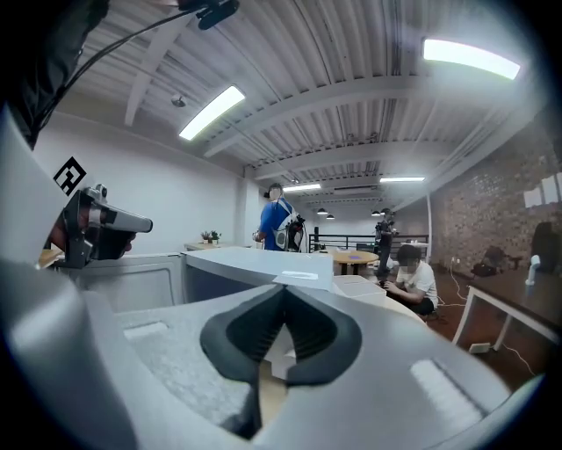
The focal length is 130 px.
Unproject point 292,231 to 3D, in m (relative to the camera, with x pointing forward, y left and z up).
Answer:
(1.229, -0.074, -0.076)

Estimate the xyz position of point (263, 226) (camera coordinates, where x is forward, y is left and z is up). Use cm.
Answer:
(122.5, 19.7, -2.7)

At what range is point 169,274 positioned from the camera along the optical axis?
10.93 inches

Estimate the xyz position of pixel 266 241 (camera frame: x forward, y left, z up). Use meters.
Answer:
(1.285, 0.181, -0.175)

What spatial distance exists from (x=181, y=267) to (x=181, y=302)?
4.32 inches

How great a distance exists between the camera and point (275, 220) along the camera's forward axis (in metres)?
1.235

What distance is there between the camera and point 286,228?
3.918ft

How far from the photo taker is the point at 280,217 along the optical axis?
4.104 ft

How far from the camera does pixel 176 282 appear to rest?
0.292 meters

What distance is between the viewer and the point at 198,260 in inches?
11.44

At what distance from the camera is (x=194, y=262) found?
11.76 inches

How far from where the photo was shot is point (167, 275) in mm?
273

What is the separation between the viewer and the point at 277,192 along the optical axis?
55.79 inches
